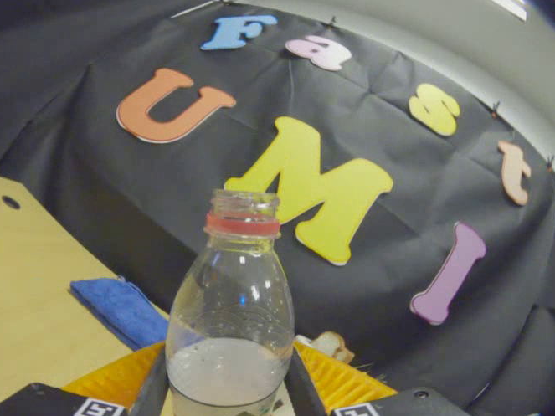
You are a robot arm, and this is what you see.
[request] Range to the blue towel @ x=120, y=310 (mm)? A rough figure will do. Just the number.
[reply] 395
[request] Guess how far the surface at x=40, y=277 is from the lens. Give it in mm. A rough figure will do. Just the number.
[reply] 317
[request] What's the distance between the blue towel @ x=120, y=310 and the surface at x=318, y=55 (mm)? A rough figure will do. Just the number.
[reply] 1084
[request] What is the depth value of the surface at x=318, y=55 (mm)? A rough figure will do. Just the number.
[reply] 859
